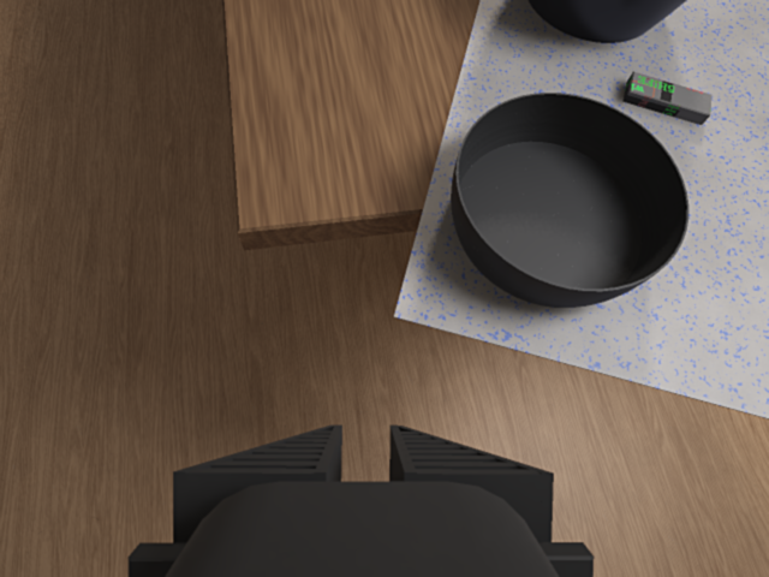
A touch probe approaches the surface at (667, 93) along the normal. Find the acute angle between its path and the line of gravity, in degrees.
0
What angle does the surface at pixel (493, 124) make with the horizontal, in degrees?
85
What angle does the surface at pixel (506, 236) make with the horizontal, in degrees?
0
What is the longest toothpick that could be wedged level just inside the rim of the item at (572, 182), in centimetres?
14.4
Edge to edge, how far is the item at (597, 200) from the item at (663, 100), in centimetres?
6.3
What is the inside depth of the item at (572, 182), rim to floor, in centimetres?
4.2
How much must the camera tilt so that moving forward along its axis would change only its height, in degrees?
24
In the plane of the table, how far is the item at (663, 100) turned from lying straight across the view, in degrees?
18
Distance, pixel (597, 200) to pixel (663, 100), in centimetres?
10.8
